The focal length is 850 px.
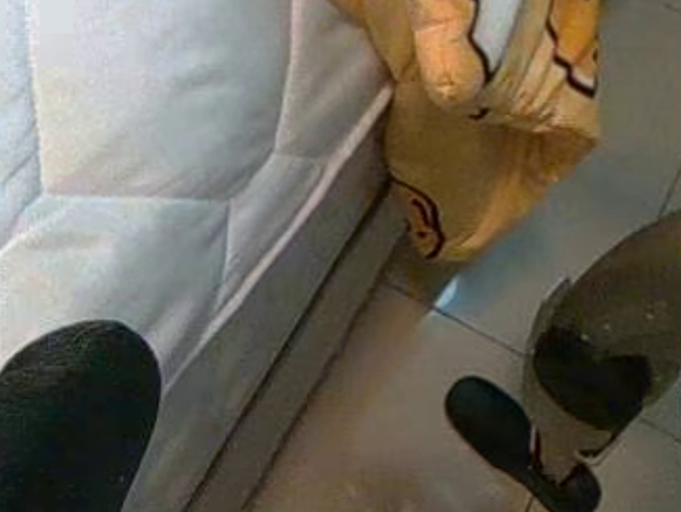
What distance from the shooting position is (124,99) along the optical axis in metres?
0.34

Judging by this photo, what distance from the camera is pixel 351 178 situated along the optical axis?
0.48m

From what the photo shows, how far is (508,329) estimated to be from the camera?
91.2cm

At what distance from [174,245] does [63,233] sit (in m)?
0.05

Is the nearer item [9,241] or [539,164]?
[9,241]

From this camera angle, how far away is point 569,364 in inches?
22.85

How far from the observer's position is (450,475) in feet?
2.79

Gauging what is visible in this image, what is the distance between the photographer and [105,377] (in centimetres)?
8.9

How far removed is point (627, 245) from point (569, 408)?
0.15 meters

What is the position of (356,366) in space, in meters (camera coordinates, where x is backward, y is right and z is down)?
(-0.890, 0.017, 0.118)

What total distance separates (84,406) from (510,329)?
85.8cm

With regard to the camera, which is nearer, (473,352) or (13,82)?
(13,82)

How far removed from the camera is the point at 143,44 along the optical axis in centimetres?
34.6

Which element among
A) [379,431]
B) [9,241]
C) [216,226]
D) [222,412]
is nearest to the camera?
[9,241]

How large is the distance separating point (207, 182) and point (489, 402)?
0.56m

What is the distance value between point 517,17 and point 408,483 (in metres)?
0.55

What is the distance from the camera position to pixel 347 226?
0.56m

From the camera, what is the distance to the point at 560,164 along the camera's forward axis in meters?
0.57

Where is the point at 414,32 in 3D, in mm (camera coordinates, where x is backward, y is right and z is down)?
(-391, 34, -100)

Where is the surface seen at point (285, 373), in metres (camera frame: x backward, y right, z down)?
(-0.621, -0.040, 0.087)

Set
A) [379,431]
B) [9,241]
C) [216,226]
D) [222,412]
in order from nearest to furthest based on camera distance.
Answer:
[9,241] < [216,226] < [222,412] < [379,431]

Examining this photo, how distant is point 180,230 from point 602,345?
1.000 feet

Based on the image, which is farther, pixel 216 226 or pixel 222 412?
pixel 222 412
